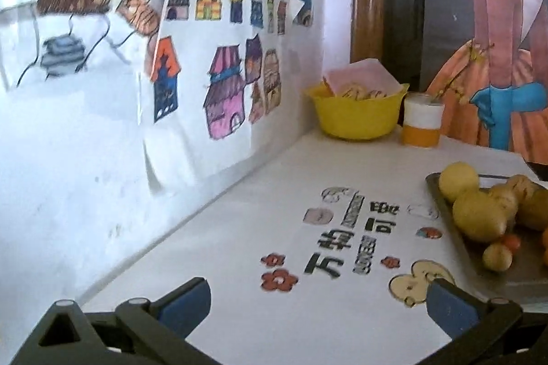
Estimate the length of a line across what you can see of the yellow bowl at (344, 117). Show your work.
Real size: about 16.2 cm
Opposite edges: (317, 111), (399, 112)
Apparent size = sqrt((399 - 317)^2 + (112 - 111)^2) = 82 px
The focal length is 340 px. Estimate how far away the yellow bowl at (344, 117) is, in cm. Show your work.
Distance = focal length * real size / apparent size = 340 * 16.2 / 82 = 67.2 cm
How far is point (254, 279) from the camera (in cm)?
27.7
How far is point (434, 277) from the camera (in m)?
0.29
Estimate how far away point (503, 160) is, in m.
0.62
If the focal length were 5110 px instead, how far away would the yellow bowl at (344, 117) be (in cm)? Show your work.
Distance = focal length * real size / apparent size = 5110 * 16.2 / 82 = 1009.5 cm
